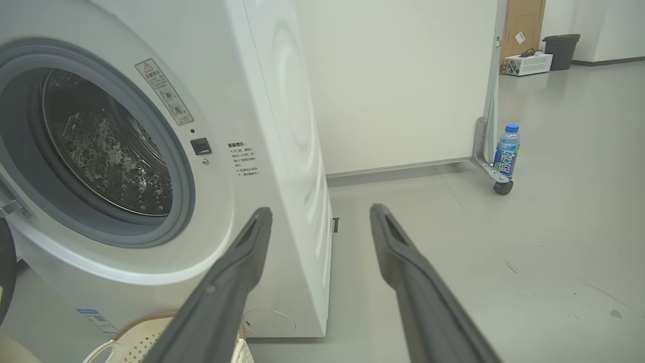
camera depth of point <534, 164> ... 0.979 m.
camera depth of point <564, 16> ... 2.080 m.
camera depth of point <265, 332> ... 0.524 m.
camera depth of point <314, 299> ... 0.461 m.
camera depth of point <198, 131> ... 0.323 m.
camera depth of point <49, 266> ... 0.478 m.
